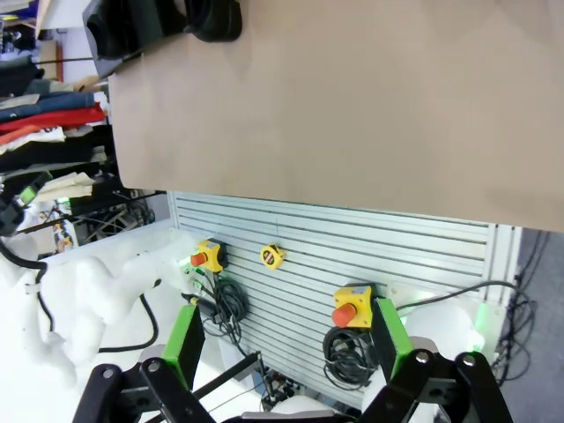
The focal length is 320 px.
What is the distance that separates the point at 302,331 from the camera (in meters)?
0.828

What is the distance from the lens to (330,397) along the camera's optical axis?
2.719 feet

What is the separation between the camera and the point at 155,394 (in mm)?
84

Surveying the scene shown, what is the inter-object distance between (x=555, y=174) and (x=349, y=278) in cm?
47.8

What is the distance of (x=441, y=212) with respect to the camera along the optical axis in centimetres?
38.0

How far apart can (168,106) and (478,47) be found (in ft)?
2.177

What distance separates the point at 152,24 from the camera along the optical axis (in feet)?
1.849

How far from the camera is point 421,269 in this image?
559 millimetres

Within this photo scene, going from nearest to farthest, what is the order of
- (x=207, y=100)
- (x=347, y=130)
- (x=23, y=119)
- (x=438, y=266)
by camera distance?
(x=347, y=130) → (x=438, y=266) → (x=207, y=100) → (x=23, y=119)

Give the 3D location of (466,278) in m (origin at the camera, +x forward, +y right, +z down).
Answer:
(0.500, 0.328, 0.109)

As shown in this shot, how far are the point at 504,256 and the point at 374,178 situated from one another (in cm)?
27.4

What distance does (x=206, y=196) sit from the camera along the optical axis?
948mm

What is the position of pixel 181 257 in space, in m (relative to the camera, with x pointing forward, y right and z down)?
(0.969, -0.316, 0.128)

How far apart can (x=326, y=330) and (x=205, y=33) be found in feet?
2.322

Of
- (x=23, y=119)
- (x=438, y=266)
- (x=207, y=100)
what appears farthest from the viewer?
(x=23, y=119)

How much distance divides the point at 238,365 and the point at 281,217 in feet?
1.258

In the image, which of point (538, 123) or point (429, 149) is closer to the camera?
point (538, 123)

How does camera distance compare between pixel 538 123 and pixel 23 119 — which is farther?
pixel 23 119

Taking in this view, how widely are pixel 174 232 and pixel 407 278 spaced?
83.3 cm

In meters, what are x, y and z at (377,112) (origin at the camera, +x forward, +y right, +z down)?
(0.401, 0.127, -0.140)

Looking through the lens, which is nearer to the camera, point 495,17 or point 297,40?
point 495,17

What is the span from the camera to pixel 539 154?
0.277 m

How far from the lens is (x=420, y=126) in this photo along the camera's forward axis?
36.8cm
